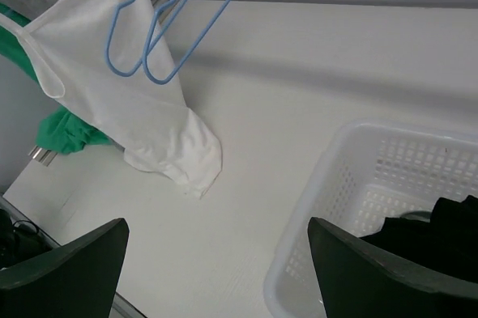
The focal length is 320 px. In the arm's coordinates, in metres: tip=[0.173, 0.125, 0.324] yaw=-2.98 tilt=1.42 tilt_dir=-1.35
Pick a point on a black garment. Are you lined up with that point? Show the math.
Black garment: at (442, 244)
Going straight down, the gripper lands at: (294, 306)
Error right in the image ≈ 0.145 m
Error up in the image ≈ 0.037 m
Image right, in the arm's axes = (cos(yaw), sin(yaw)) = (cos(-2.98), sin(-2.98)) = (-0.987, -0.161)
Image up, in the arm's axes = (-sin(yaw), cos(yaw)) = (0.161, -0.987)
Move = error right * image right + error up * image up = 0.145 * (-0.987, -0.161) + 0.037 * (0.161, -0.987) = (-0.137, -0.060) m
Target = tip + move = (0.173, 0.125) + (-0.137, -0.060) = (0.036, 0.065) m
Length of the move = sqrt((-0.137)^2 + (-0.060)^2) = 0.150 m
Lined up (within 0.02 m)? 0.150 >= 0.02, so no
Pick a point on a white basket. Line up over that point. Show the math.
White basket: at (381, 169)
Going straight down, the gripper lands at: (294, 306)
Error right in the image ≈ 0.132 m
Error up in the image ≈ 0.174 m
Image right, in the arm's axes = (cos(yaw), sin(yaw)) = (cos(-2.98), sin(-2.98)) = (-0.987, -0.161)
Image up, in the arm's axes = (-sin(yaw), cos(yaw)) = (0.161, -0.987)
Move = error right * image right + error up * image up = 0.132 * (-0.987, -0.161) + 0.174 * (0.161, -0.987) = (-0.102, -0.193) m
Target = tip + move = (0.173, 0.125) + (-0.102, -0.193) = (0.071, -0.068) m
Length of the move = sqrt((-0.102)^2 + (-0.193)^2) = 0.218 m
Lined up to begin with (within 0.02 m)? 0.218 >= 0.02, so no
